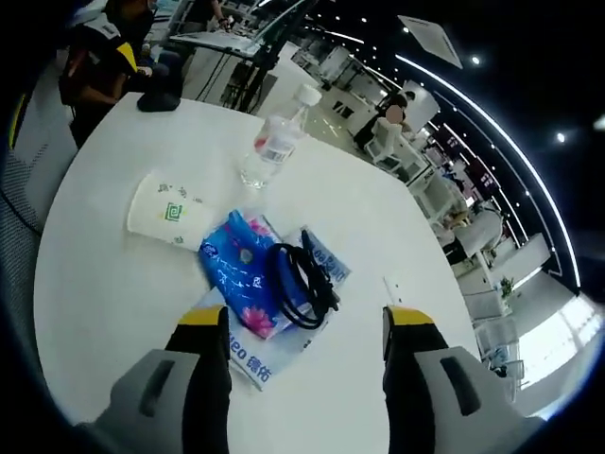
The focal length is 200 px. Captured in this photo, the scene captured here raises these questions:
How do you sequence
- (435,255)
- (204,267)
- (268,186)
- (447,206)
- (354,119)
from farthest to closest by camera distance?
(354,119) > (447,206) > (435,255) > (268,186) > (204,267)

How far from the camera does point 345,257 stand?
0.344 meters

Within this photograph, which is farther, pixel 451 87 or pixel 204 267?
pixel 451 87

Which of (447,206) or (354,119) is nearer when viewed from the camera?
(447,206)

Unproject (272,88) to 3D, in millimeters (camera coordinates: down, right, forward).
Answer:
(-1232, -304, 1519)

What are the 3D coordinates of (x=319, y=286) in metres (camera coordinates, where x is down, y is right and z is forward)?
(0.065, 0.014, 0.196)

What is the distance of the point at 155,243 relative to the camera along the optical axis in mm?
175

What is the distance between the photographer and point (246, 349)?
15.7 centimetres

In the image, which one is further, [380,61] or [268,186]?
[380,61]

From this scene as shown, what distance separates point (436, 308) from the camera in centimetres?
43.5

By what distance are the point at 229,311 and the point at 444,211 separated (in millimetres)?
2299

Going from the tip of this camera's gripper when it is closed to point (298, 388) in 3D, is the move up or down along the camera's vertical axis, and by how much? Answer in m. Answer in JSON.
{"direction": "down", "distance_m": 0.132}

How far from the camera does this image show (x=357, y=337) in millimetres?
256

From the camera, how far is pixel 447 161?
2.583 metres

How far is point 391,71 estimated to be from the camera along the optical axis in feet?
14.289

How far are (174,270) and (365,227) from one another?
0.388 metres

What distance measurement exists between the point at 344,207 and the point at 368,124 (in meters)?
3.518

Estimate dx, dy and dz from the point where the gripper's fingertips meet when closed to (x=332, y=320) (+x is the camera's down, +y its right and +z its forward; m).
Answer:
(0.080, 0.025, 0.124)

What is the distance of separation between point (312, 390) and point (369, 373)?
0.341 ft

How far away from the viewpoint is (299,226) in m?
0.325

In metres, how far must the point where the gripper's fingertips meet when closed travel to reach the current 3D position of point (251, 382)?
0.114

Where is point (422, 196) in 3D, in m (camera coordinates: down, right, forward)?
(-0.312, 1.382, 2.076)

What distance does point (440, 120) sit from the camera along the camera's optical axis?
4.356 m

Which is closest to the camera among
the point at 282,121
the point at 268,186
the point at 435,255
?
the point at 282,121

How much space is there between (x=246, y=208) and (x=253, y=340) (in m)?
0.181

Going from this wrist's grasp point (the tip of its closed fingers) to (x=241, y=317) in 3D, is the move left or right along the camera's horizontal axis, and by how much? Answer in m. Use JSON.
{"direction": "left", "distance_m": 0.075}

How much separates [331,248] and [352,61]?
633.7 cm
